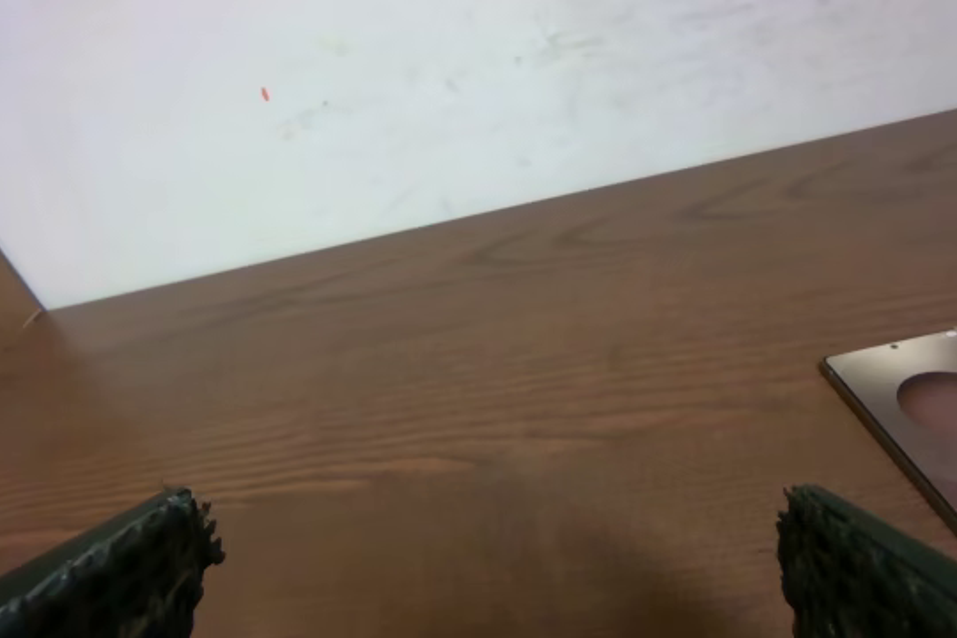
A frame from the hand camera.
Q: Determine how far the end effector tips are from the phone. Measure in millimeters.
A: 293 millimetres
